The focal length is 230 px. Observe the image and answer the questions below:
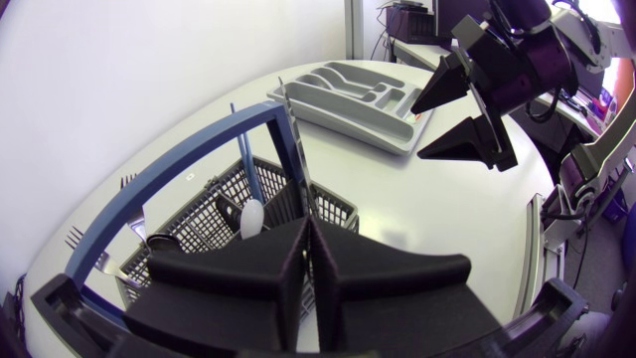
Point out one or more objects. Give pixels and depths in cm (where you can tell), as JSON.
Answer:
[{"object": "thin grey knife", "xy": [300, 152], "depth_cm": 20.3}, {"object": "blue handle", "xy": [179, 170], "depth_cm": 11.2}, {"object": "white spoon", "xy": [251, 216], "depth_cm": 18.1}, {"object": "grey mesh basket", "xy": [199, 215]}, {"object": "grey organizer", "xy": [347, 109], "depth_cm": 50.4}]

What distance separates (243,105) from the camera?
61.7cm

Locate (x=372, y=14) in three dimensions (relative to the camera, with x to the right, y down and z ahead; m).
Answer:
(0.395, -0.922, 1.149)

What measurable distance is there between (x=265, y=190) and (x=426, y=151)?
0.641ft

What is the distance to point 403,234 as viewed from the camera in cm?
29.0

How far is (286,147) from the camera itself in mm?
188

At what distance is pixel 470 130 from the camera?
0.512 ft

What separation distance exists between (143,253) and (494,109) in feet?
1.199

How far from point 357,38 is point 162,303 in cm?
96.2

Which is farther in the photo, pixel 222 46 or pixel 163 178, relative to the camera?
pixel 222 46

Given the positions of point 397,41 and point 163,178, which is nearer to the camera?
point 163,178

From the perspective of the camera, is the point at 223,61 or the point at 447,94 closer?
the point at 447,94

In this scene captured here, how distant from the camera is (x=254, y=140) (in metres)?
0.488

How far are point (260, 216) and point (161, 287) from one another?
15.2 centimetres

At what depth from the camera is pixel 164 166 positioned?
10.5 cm

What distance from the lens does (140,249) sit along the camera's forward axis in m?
0.171

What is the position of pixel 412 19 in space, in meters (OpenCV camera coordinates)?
(0.569, -0.781, 0.956)

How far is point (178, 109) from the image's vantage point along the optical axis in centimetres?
60.0
